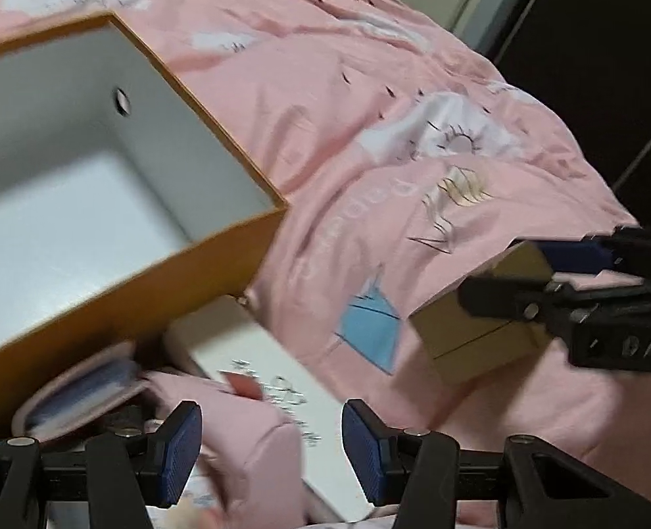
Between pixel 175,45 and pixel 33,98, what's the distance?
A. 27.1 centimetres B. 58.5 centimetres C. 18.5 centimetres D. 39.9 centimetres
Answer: A
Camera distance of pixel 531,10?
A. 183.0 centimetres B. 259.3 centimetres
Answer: A
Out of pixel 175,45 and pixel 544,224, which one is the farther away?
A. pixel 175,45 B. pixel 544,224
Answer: A
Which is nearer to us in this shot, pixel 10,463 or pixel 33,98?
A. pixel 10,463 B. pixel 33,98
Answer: A
